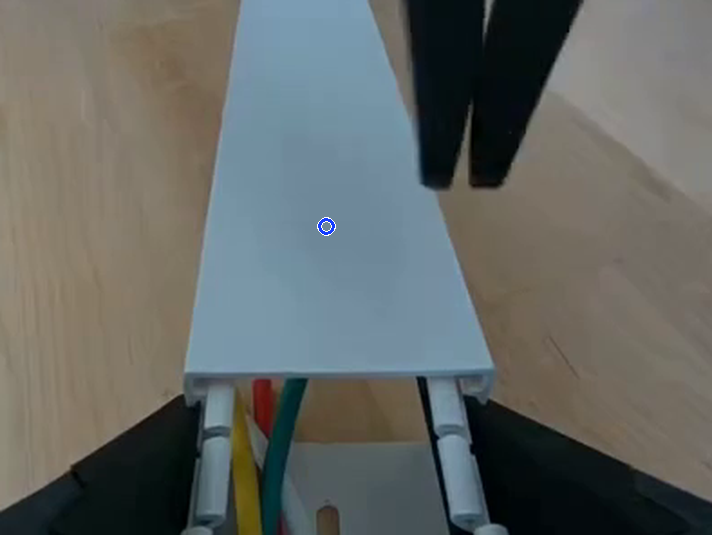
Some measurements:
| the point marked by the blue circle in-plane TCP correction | Left by 0.2 cm, then up by 3.2 cm. |
